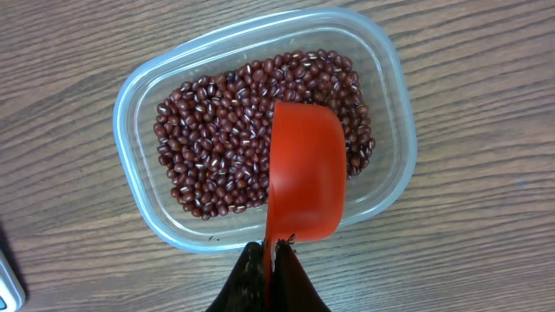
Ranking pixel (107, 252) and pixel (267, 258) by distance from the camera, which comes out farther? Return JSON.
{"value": "pixel (107, 252)"}

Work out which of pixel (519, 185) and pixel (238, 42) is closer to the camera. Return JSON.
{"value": "pixel (238, 42)"}

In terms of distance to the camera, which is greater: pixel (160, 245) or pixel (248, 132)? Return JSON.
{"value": "pixel (160, 245)"}

